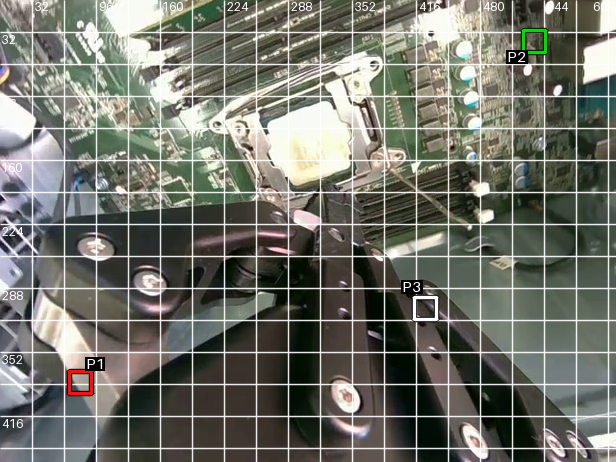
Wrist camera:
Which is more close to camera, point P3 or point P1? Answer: point P1
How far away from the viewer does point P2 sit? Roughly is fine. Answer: 20 cm
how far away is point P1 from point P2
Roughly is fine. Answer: 24 cm
